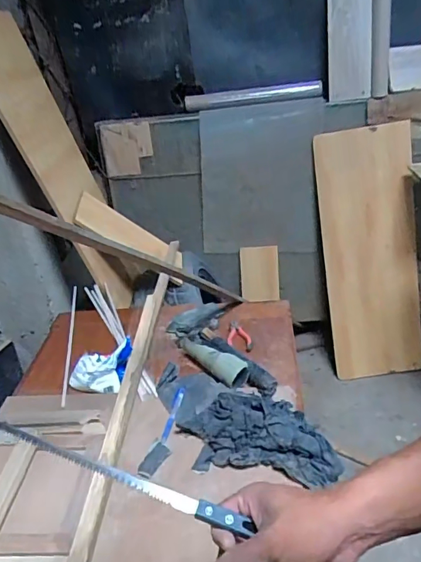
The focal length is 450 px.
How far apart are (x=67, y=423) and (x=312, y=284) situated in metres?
1.367

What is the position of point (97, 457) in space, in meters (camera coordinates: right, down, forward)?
(-0.196, 0.305, 0.777)

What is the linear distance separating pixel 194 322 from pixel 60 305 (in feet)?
1.796

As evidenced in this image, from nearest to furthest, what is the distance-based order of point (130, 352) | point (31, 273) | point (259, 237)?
point (130, 352) → point (31, 273) → point (259, 237)

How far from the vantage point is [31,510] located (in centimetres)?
68.9

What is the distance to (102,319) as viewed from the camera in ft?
3.816

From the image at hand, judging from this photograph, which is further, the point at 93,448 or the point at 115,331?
the point at 115,331

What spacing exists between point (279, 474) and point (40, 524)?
14.64 inches

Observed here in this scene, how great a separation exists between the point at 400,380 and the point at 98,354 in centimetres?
142.3

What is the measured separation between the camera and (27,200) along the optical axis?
1.268 m

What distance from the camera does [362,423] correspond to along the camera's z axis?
5.665 feet

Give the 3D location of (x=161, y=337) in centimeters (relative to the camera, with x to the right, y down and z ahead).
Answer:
(-11.5, 13.2, 106.0)

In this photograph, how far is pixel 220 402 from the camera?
0.821 m

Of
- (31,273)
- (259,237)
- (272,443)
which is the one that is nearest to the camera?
(272,443)

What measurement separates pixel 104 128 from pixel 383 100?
1.052 m

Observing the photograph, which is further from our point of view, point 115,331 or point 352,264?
point 352,264

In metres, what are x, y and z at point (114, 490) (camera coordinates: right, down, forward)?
(-0.156, 0.340, 0.733)

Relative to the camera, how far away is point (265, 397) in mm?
843

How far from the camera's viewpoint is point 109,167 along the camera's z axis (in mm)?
1743

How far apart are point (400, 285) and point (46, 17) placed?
1744 mm

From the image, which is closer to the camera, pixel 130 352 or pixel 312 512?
pixel 312 512

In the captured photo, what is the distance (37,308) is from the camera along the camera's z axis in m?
1.407

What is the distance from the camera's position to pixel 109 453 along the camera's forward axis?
2.505 ft
